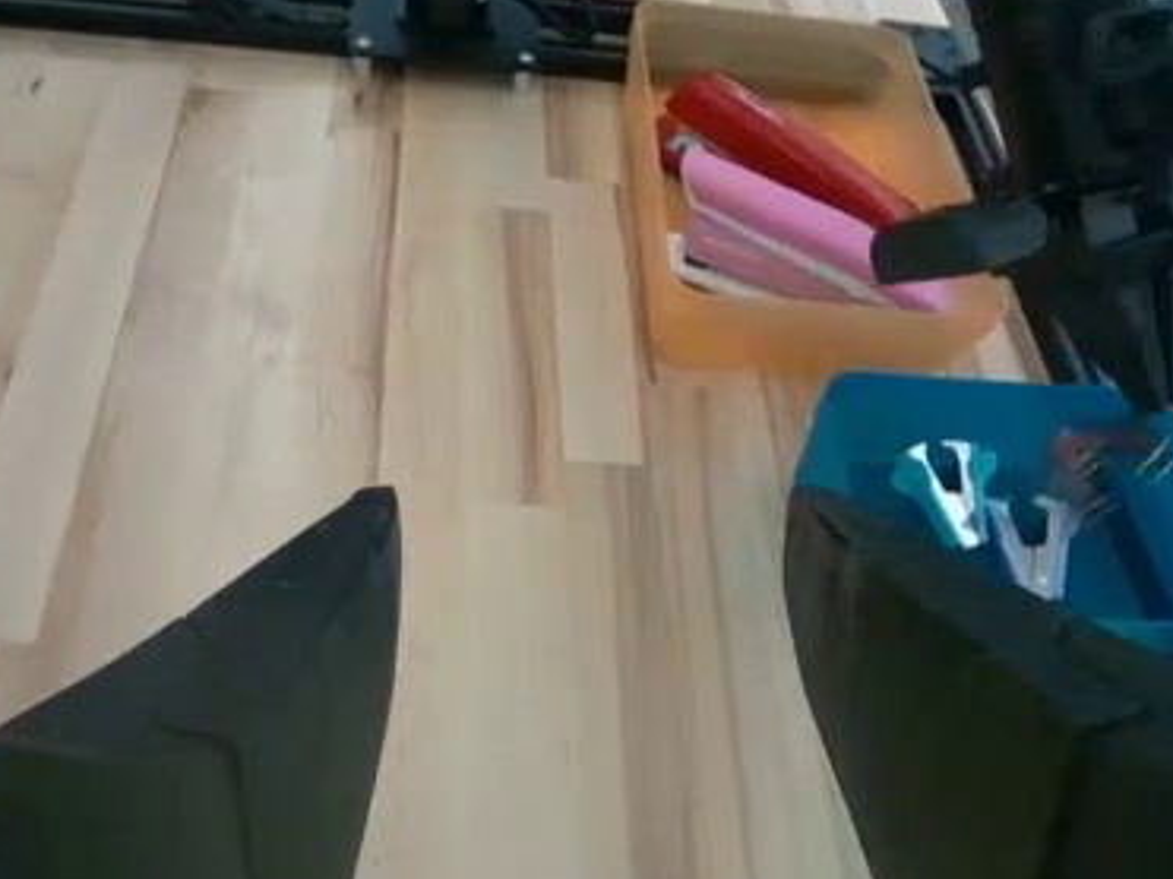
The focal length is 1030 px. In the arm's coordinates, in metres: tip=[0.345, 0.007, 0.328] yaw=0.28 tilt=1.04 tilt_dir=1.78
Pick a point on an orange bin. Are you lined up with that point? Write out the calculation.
Orange bin: at (773, 324)
Where the gripper would land if lowered vertically: below the picture
Error right in the picture: about 0.165 m
Error up in the picture: about 0.295 m
Picture right, in the arm's axes = (cos(yaw), sin(yaw)) = (cos(0.28), sin(0.28)) = (0.961, 0.276)
Picture up, in the arm's axes = (-sin(yaw), cos(yaw)) = (-0.276, 0.961)
Move = error right * picture right + error up * picture up = 0.165 * (0.961, 0.276) + 0.295 * (-0.276, 0.961) = (0.077, 0.329) m
Goal = tip + move = (0.345, 0.007) + (0.077, 0.329) = (0.422, 0.336) m
Distance to move = sqrt(0.077^2 + 0.329^2) = 0.338 m
Lined up (within 0.02 m)? 0.338 >= 0.02, so no
